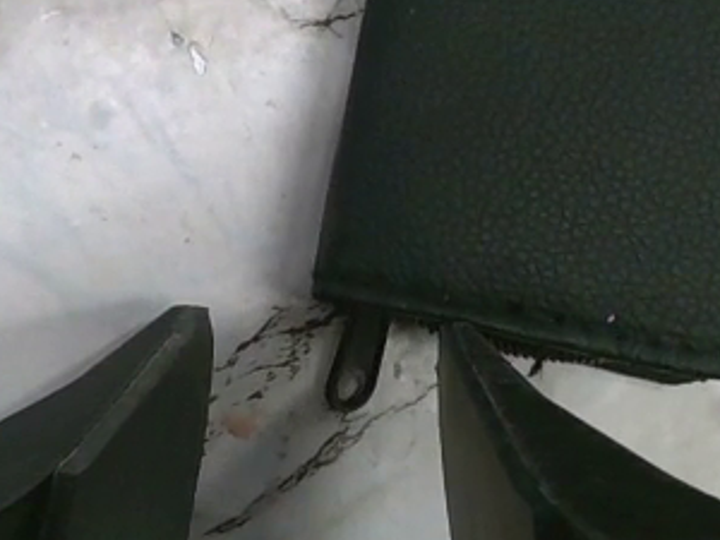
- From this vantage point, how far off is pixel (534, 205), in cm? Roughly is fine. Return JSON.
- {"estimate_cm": 15}
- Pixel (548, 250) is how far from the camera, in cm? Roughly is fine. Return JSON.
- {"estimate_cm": 15}
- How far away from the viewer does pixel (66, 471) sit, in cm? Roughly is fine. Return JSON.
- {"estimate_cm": 9}
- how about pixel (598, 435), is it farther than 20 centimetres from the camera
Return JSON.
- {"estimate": false}
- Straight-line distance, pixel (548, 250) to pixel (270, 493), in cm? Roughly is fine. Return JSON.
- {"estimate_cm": 6}
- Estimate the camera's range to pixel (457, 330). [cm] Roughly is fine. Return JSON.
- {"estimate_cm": 14}
